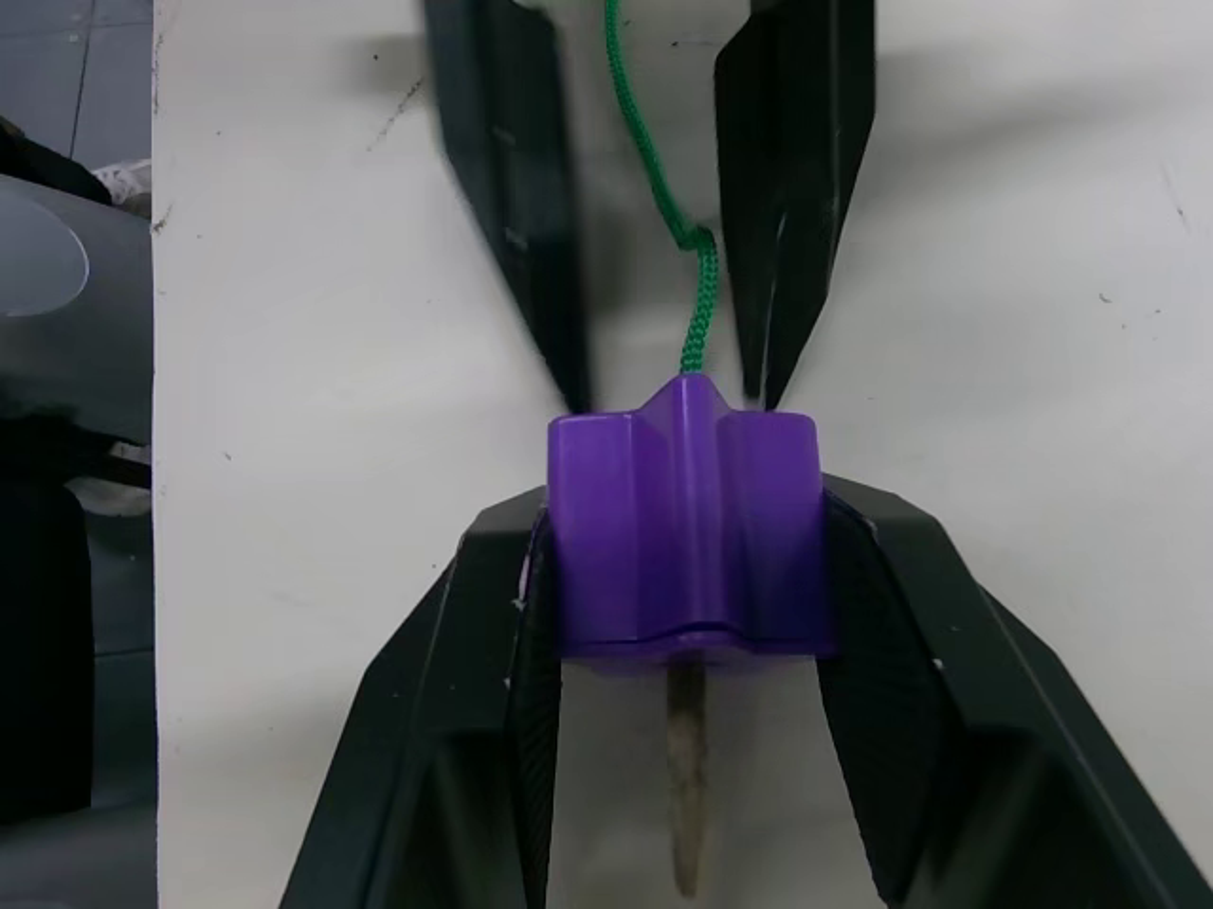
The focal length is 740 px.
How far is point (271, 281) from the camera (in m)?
0.122
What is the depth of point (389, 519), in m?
0.108
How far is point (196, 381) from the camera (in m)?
0.116
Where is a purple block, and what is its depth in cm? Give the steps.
Location: (685, 500)
Edges: (677, 378), (697, 651)
Size in the image = √((697 - 677)² + (651 - 378)²) = 274 px
True size ≈ 2.9 cm
Depth = focal length × true size / size in the image = 740 × 2.9 / 274 = 7.8 cm
